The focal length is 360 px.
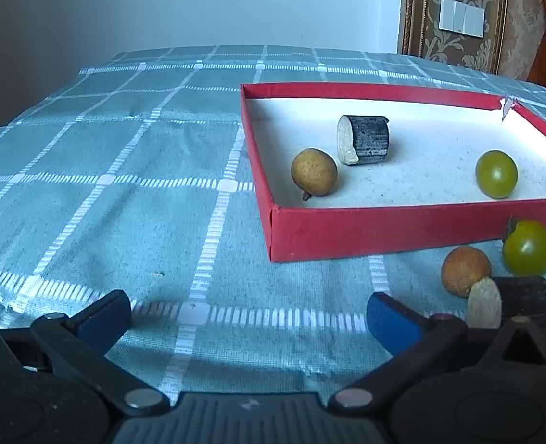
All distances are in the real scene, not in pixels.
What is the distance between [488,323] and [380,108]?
244 millimetres

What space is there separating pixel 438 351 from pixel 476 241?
131 mm

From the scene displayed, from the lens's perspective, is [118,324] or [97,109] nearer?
[118,324]

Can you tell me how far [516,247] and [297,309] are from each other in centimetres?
12.2

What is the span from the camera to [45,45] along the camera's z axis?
632mm

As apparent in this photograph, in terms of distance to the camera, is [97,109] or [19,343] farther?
[97,109]

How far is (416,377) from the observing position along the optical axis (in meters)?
0.071

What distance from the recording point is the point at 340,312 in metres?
0.153

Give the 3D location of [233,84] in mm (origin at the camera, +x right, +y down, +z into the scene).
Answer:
(-45, -161, 399)

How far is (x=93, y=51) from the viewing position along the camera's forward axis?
67.9 centimetres

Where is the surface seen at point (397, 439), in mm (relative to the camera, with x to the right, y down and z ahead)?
(22, 37, 50)

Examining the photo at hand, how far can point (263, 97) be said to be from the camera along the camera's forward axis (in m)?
0.297

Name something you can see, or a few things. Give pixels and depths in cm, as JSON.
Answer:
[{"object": "red box", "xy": [404, 230], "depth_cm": 16.8}]

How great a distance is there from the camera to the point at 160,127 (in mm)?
297

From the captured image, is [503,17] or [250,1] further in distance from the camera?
[503,17]

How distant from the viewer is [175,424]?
0.053m

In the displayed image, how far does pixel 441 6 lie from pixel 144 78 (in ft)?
2.483

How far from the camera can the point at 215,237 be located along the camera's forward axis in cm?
19.0
